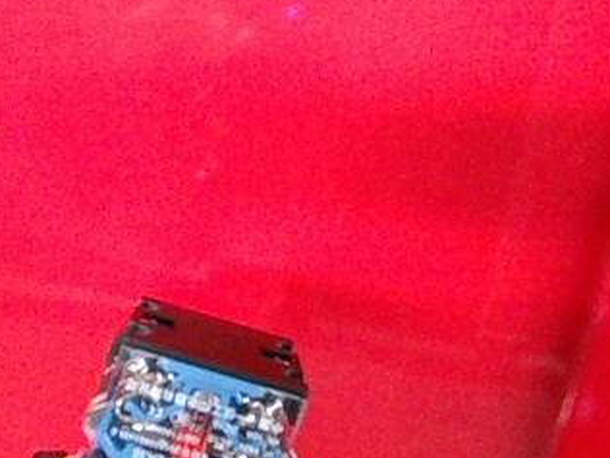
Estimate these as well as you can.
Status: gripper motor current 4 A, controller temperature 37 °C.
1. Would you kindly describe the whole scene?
A bright, mostly plain surface fills nearly all of the view, with some faint marks and shading. At the bottom, left of centre, a boxy item with a dark end and shiny details is partly cut off by the edge of the photo. The image is rather blurry and grainy.
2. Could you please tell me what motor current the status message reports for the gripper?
The reported gripper motor current is 4 A.
3. Range to the surface at column 122, row 198 (cm)?
19.8 cm
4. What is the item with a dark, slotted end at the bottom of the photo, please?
A boxy blue and black item, possibly an electronic part
5. Where along the depth axis is the surface at column 473, row 35, counting from the camera (cm)?
18.3 cm
6. Out of the surface at column 414, row 37 and the surface at column 336, row 433, which is closer in?
the surface at column 414, row 37
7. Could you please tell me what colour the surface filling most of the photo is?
Most of the photo is filled by a bright red surface.
8. Compute the depth of the spot at column 224, row 60 in camera coordinates. Measure in cm.
18.5 cm
